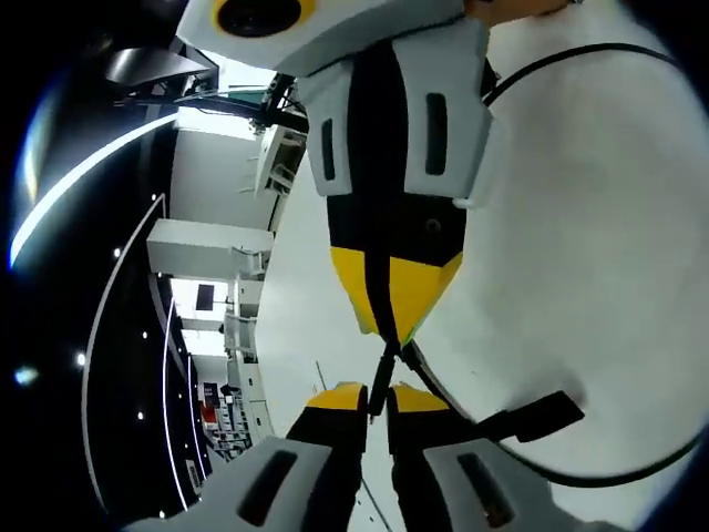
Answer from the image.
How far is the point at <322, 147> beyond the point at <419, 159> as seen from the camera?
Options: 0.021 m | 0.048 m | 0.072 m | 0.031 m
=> 0.021 m
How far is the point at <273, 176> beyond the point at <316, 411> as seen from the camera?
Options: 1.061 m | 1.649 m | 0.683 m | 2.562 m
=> 1.649 m
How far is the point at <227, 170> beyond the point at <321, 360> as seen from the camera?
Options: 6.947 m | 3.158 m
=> 3.158 m
